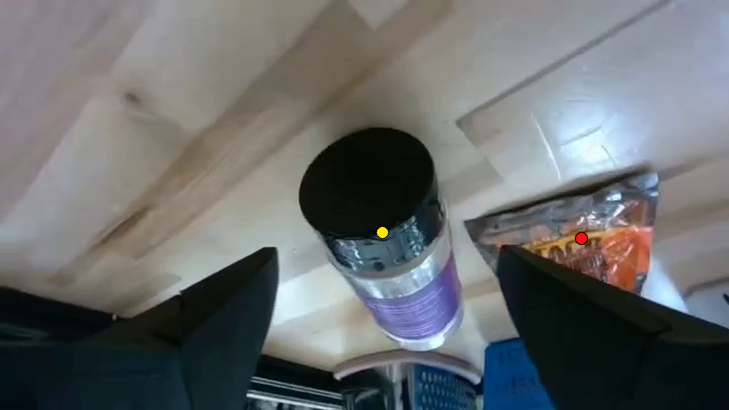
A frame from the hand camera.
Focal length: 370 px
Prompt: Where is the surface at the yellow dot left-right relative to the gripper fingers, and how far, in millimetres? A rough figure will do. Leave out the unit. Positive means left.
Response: +5

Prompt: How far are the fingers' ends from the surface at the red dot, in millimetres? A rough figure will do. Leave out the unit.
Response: 115

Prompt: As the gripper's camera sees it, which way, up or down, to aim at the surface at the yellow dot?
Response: up

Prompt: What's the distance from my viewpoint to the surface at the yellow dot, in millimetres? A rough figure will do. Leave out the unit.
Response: 103

